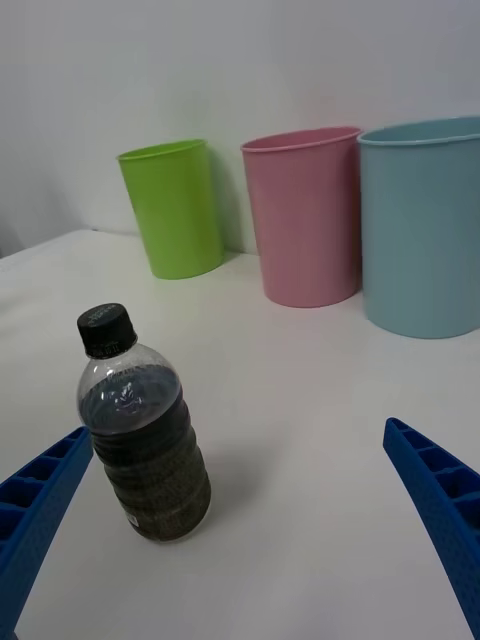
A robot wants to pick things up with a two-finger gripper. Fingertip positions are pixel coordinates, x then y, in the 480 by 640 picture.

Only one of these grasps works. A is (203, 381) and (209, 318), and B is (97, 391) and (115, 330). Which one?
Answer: B

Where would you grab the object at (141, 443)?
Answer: [[60, 369], [169, 347]]

